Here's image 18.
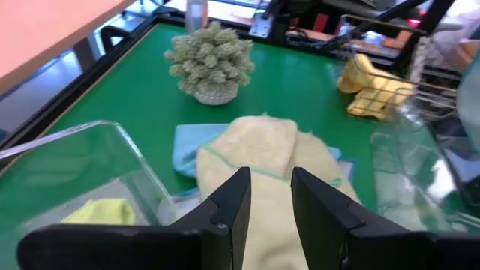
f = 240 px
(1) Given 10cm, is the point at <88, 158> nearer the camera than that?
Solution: no
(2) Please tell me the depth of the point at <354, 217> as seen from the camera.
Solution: approx. 6cm
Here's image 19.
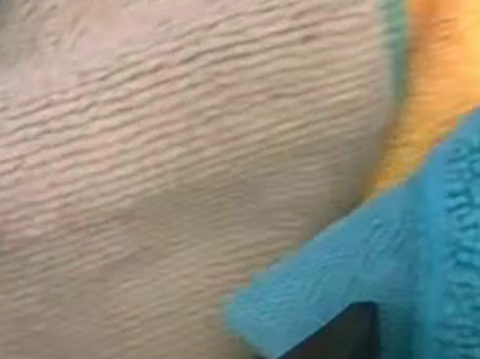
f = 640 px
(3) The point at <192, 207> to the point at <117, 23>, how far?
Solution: approx. 4cm
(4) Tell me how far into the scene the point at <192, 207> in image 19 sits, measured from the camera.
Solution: approx. 13cm
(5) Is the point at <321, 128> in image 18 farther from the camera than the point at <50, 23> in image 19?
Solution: yes
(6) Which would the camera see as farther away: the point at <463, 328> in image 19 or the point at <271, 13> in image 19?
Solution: the point at <271, 13> in image 19
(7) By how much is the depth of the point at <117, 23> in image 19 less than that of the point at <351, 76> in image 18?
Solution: 41cm
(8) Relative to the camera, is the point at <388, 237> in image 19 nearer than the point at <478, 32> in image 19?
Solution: yes
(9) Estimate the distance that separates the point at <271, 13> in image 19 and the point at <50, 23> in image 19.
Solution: approx. 4cm
